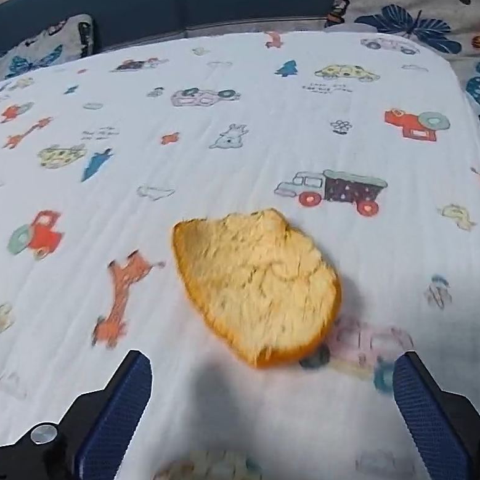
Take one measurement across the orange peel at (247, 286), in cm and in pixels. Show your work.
Physical size ~ 5.4 cm
Opposite edges: (203, 320), (311, 237)
Apparent size = sqrt((311 - 203)**2 + (320 - 237)**2) = 136 px
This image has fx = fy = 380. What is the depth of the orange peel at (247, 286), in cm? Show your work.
Depth = focal length * physical size / apparent size = 380 * 5.4 / 136 = 15.1 cm
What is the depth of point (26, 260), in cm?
18.3
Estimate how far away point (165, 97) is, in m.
0.269
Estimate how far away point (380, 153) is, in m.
0.208
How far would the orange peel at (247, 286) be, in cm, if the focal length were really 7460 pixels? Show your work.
Depth = focal length * physical size / apparent size = 7460 * 5.4 / 136 = 296.2 cm
